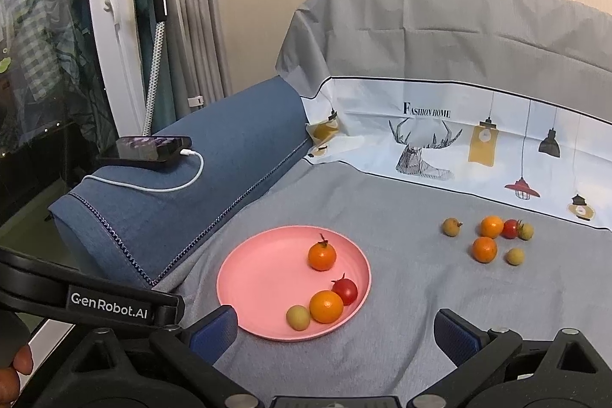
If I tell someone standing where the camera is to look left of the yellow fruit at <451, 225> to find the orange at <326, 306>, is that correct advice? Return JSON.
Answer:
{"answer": "yes"}
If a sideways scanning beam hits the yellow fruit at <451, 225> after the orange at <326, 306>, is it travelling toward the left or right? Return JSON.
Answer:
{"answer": "right"}
